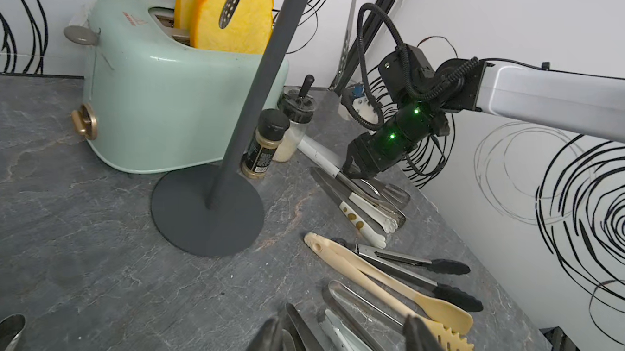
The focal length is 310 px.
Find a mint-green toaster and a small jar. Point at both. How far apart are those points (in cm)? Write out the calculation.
Mint-green toaster: at (156, 115), depth ≈ 33.5 cm
Small jar: at (271, 129), depth ≈ 42.6 cm
Offset in the image plane ≈ 10.3 cm
Depth offset = 42.6 − 33.5 = 9.1 cm
Total distance = √(offset in the image plane² + depth offset²) = √(10.3² + 9.1²) = 13.7 cm
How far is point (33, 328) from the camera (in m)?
0.25
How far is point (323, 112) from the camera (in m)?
0.75
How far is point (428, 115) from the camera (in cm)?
43.9
